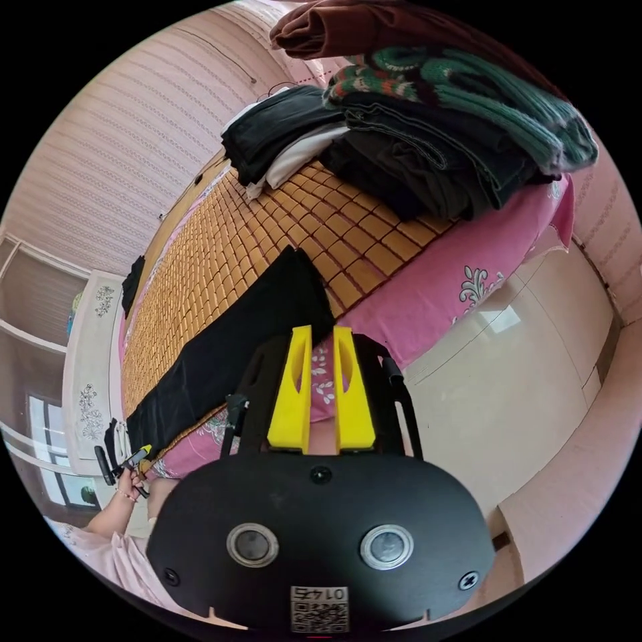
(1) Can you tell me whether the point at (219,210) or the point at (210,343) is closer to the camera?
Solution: The point at (210,343)
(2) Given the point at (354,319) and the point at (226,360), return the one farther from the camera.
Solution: The point at (226,360)
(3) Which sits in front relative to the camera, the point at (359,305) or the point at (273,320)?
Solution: The point at (359,305)
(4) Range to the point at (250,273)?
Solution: Approx. 0.237 m
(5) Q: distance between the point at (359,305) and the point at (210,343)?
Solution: Approx. 0.216 m
